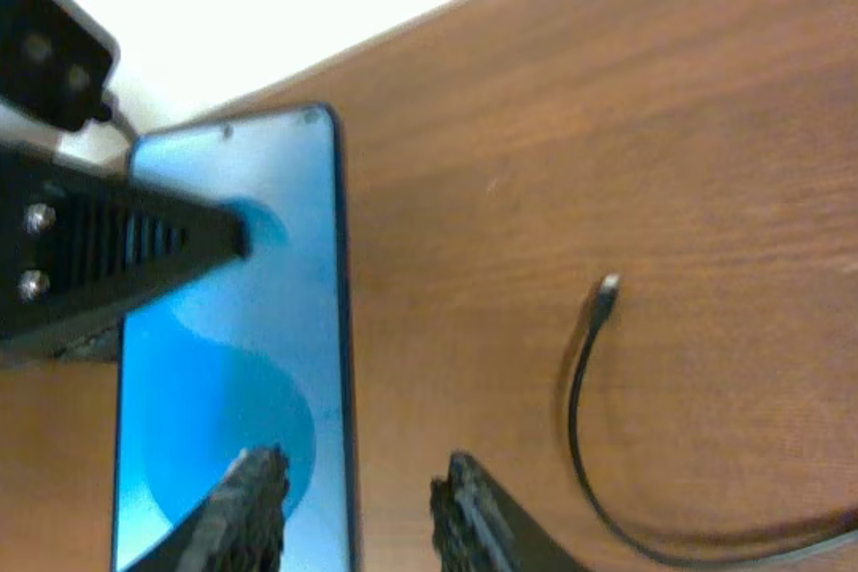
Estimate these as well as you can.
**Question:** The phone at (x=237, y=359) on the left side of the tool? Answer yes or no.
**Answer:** yes

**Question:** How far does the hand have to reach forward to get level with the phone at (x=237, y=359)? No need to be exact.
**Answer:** approximately 6 cm

